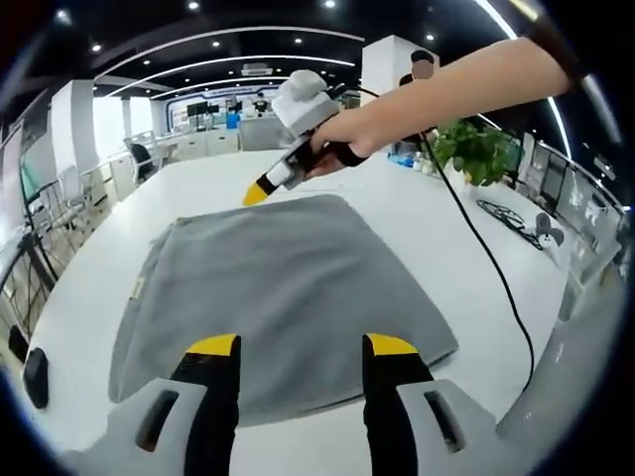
The camera's distance to the grey towel seen at (287, 289) comes out to ten inches.
The point at (466, 184) has a depth from the camera of twenty-four inches.
The Euclidean distance from the grey towel seen at (287, 289) to the white table seen at (417, 213) measures fourteen inches.
In this image, the depth of the point at (267, 88) is roughly one hundred ninety-three inches.
The point at (147, 265) and the point at (226, 268) sit about six inches from each other.
Seen from the camera, the white table seen at (417, 213) lies at a depth of seventeen inches.
Of the point at (228, 132) and the point at (147, 265), the shallower in depth is the point at (147, 265).
Going straight from the point at (466, 184) to the point at (267, 88) covers two hundred fifty inches.
